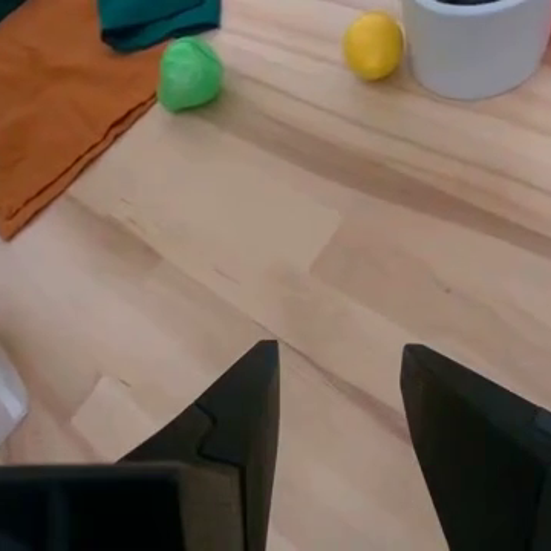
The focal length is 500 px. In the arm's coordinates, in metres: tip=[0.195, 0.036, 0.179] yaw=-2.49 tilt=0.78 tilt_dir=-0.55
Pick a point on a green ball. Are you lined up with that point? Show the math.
Green ball: pixel (192, 71)
Where the gripper would land if it went straight down: (420, 428)
Gap right in the image ≈ -0.142 m
Gap up in the image ≈ 0.267 m
Image right, in the arm's axes = (cos(yaw), sin(yaw)) = (cos(-2.49), sin(-2.49)) = (-0.795, -0.606)
Image up, in the arm's axes = (-sin(yaw), cos(yaw)) = (0.606, -0.795)
Move = gap right * image right + gap up * image up = -0.142 * (-0.795, -0.606) + 0.267 * (0.606, -0.795) = (0.275, -0.126) m
Goal = tip + move = (0.195, 0.036) + (0.275, -0.126) = (0.470, -0.090) m
Distance to move = sqrt(0.275^2 + (-0.126)^2) = 0.302 m
Lined up (within 0.02 m)? 0.302 >= 0.02, so no
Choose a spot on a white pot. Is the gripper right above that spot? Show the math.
White pot: pixel (478, 45)
Where the gripper would land if it went straight down: (420, 428)
Gap right in the image ≈ 0.060 m
Gap up in the image ≈ 0.220 m
Image right, in the arm's axes = (cos(yaw), sin(yaw)) = (cos(-2.49), sin(-2.49)) = (-0.795, -0.606)
Image up, in the arm's axes = (-sin(yaw), cos(yaw)) = (0.606, -0.795)
Move = gap right * image right + gap up * image up = 0.060 * (-0.795, -0.606) + 0.220 * (0.606, -0.795) = (0.086, -0.211) m
Goal = tip + move = (0.195, 0.036) + (0.086, -0.211) = (0.281, -0.175) m
Distance to move = sqrt(0.086^2 + (-0.211)^2) = 0.228 m
Lined up (within 0.02 m)? 0.228 >= 0.02, so no
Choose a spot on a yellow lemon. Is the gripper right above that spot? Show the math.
Yellow lemon: pixel (372, 39)
Where the gripper would land if it went straight down: (420, 428)
Gap right in the image ≈ -0.005 m
Gap up in the image ≈ 0.256 m
Image right, in the arm's axes = (cos(yaw), sin(yaw)) = (cos(-2.49), sin(-2.49)) = (-0.795, -0.606)
Image up, in the arm's axes = (-sin(yaw), cos(yaw)) = (0.606, -0.795)
Move = gap right * image right + gap up * image up = -0.005 * (-0.795, -0.606) + 0.256 * (0.606, -0.795) = (0.159, -0.200) m
Goal = tip + move = (0.195, 0.036) + (0.159, -0.200) = (0.354, -0.164) m
Distance to move = sqrt(0.159^2 + (-0.200)^2) = 0.256 m
Lined up (within 0.02 m)? 0.256 >= 0.02, so no
